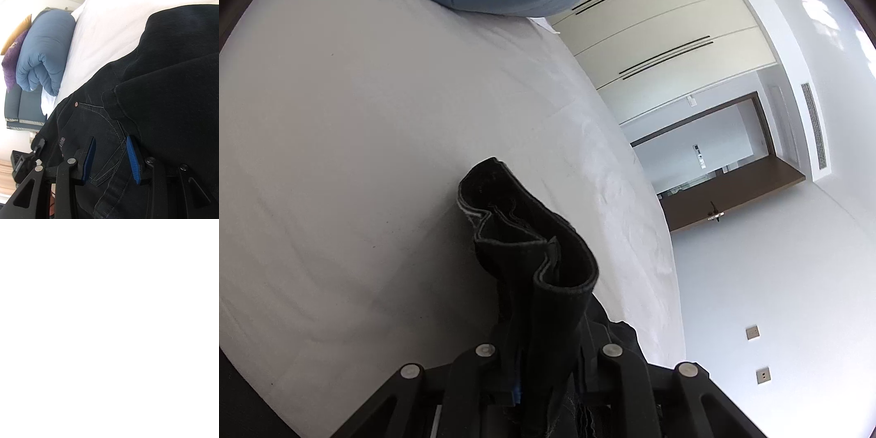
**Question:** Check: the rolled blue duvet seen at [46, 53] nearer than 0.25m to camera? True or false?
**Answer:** False

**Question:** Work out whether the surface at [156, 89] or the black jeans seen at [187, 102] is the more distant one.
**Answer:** The surface at [156, 89]

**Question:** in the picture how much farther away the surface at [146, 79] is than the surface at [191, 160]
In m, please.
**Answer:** 0.036m

